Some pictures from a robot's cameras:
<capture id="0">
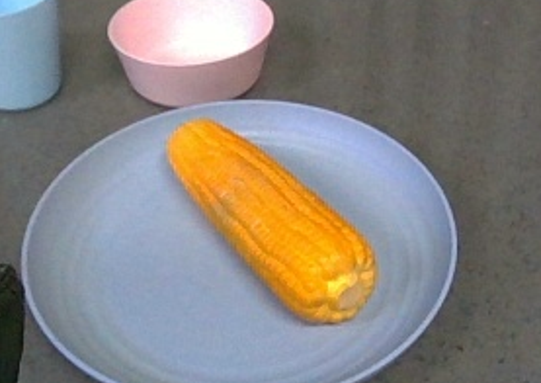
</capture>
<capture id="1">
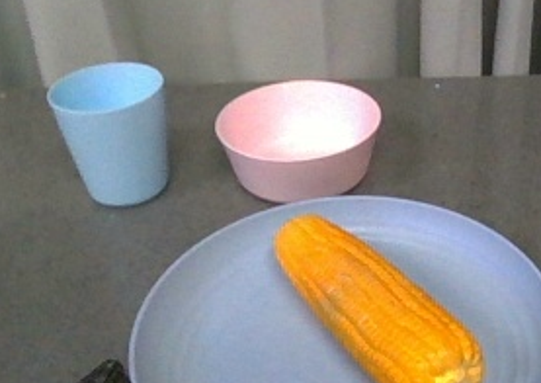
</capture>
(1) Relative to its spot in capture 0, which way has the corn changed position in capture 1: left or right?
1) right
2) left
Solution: 1
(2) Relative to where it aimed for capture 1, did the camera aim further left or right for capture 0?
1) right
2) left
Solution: 1
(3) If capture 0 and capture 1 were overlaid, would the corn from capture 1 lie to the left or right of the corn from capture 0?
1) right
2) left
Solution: 1
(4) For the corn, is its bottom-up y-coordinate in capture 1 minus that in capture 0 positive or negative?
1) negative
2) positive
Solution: 1
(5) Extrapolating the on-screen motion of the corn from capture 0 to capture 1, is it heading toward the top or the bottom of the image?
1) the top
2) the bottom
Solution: 2
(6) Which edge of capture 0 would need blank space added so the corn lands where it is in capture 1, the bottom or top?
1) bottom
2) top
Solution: 2
